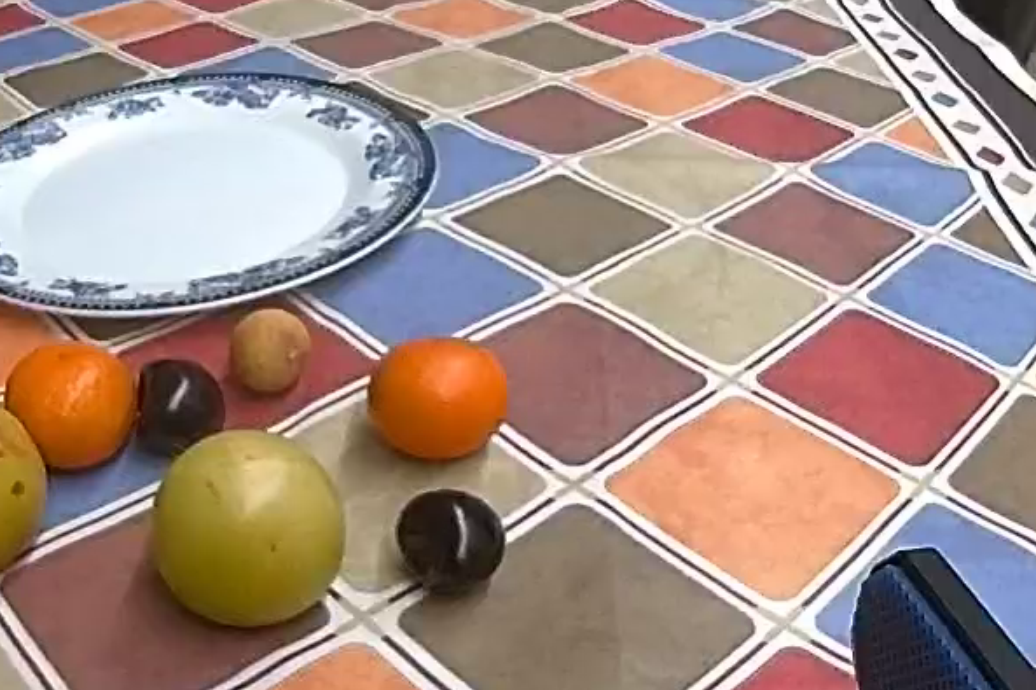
In the wrist camera image, which vertical direction is the smoother yellow-green round fruit at (243, 517) from the blue-and-white plate at (177, 194)? Reply with down or up. down
Is the smoother yellow-green round fruit at (243, 517) under 20 millimetres wide? no
The blue-and-white plate at (177, 194) is fixed in place. Closer to the camera or farther from it: which way does the smoother yellow-green round fruit at (243, 517) have to go to reach it? farther
